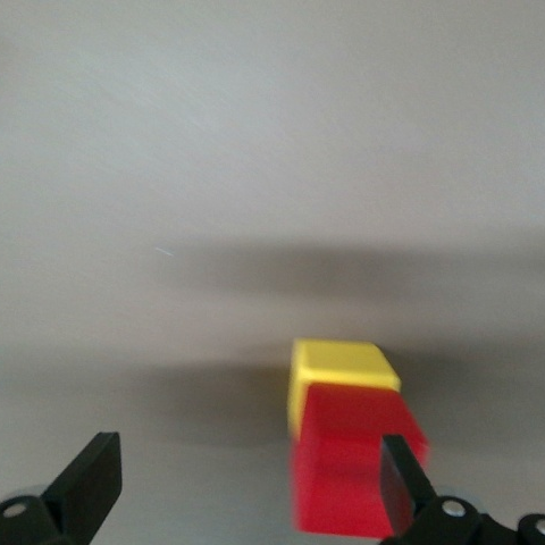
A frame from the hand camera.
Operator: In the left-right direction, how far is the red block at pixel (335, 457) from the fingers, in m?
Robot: 0.034 meters to the right
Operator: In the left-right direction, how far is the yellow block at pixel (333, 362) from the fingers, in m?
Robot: 0.039 meters to the right
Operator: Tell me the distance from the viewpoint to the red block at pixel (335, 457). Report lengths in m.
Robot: around 0.183 meters
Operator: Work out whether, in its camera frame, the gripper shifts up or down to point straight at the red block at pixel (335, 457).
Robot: down
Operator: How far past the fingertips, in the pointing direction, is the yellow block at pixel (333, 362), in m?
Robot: around 0.073 meters
